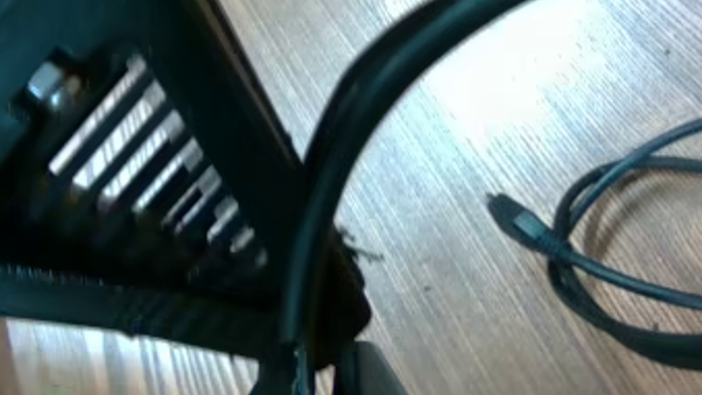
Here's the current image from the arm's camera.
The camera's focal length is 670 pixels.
Checking: how far is the spot at pixel column 44, row 296 from my camera right now? Roughly is fine.
Around 9 cm
how far between the spot at pixel column 398, row 286 and the spot at pixel column 44, row 296
Roughly is fine.
Around 27 cm
how far away is the spot at pixel column 42, row 133 from the camera in this shot
Roughly is fine.
Around 8 cm
Can you tell me which is farther away, the spot at pixel column 398, row 286 or the spot at pixel column 201, row 19?
The spot at pixel column 398, row 286
